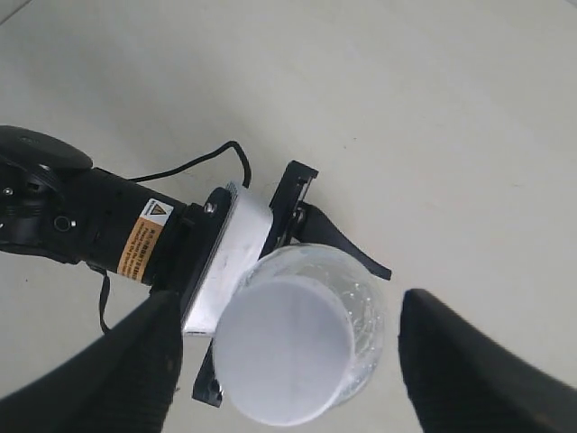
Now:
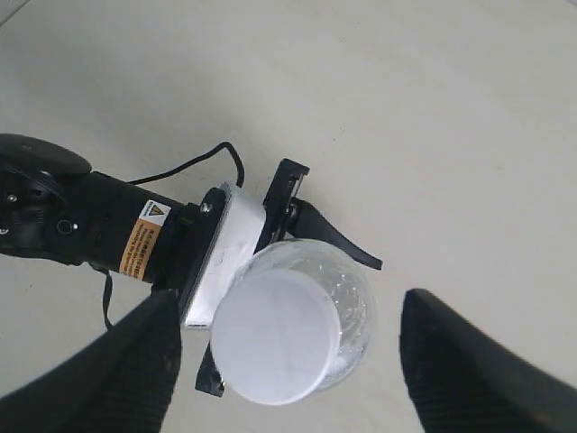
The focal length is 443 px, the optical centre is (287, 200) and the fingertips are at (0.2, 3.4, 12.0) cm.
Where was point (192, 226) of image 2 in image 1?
[195, 227]
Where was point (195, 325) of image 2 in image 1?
[194, 332]
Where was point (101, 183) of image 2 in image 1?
[101, 179]
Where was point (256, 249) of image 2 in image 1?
[262, 253]
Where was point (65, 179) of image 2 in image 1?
[64, 173]
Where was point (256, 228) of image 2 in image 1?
[262, 231]
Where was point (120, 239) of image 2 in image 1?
[119, 238]
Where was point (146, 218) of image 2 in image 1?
[147, 217]
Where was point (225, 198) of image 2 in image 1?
[231, 198]
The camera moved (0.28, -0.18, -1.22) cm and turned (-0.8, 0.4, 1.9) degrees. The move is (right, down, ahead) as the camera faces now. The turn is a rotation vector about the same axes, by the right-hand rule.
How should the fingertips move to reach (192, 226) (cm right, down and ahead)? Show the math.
Same point in image 1: (195, 227)
Lens distortion: small
Corrected for the turn = (195, 227) rotated by (0.8, -0.4, -1.9) degrees = (193, 224)
Disparity in y = 224 − 226 = -2 px, too small to triangulate
Estimated depth ≈ 23.2 cm
Right of the camera = (x − centre x) × depth ÷ focal length = (192 − 287) × 23.2 ÷ 443 = -5.0 cm
Down from the camera = (y − centre y) × depth ÷ focal length = (226 − 200) × 23.2 ÷ 443 = 1.4 cm
Offset = (right, down, depth) − fingertips = (-5.0, 1.4, 23.2) − (0.2, 3.4, 12.0) = (-5.2, -2.0, 11.2) cm
Is that point where the fingertips would close? no
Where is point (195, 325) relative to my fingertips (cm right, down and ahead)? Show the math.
Same point in image 1: (194, 332)
Lens distortion: small
Corrected for the turn = (194, 332) rotated by (0.8, -0.4, -1.9) degrees = (195, 329)
Disparity in y = 329 − 325 = 4 px, too small to triangulate
Estimated depth ≈ 21.5 cm
Right of the camera = (x − centre x) × depth ÷ focal length = (195 − 287) × 21.5 ÷ 443 = -4.5 cm
Down from the camera = (y − centre y) × depth ÷ focal length = (325 − 200) × 21.5 ÷ 443 = 6.1 cm
Offset = (right, down, depth) − fingertips = (-4.5, 6.1, 21.5) − (0.2, 3.4, 12.0) = (-4.7, 2.7, 9.5) cm
Is that point where the fingertips would close? no
